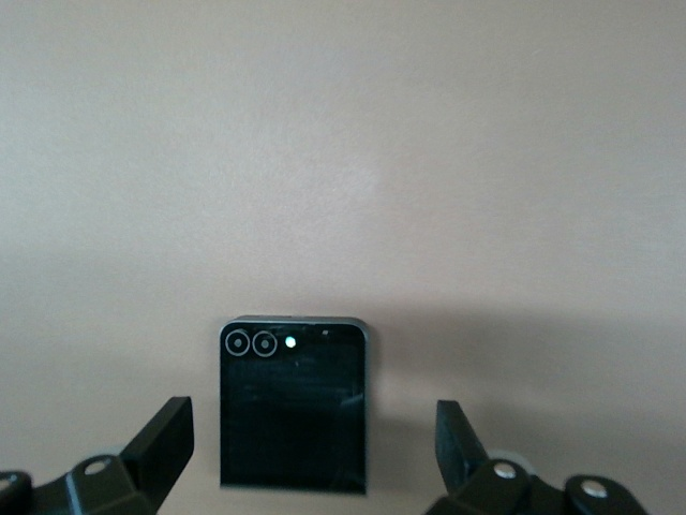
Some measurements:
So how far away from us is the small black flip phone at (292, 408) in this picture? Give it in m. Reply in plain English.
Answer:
Somewhere near 0.194 m.
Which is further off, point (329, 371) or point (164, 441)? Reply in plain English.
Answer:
Probably point (329, 371).
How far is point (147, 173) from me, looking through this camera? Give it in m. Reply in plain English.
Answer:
It's roughly 0.219 m from the lens.
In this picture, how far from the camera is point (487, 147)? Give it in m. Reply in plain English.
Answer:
0.203 m, roughly.
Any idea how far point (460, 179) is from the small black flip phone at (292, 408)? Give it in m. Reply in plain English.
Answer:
It comes to 0.137 m.
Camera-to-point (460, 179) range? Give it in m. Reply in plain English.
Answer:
Looks like 0.204 m.
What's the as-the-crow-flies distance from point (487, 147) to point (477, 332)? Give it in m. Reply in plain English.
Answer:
The distance is about 0.091 m.
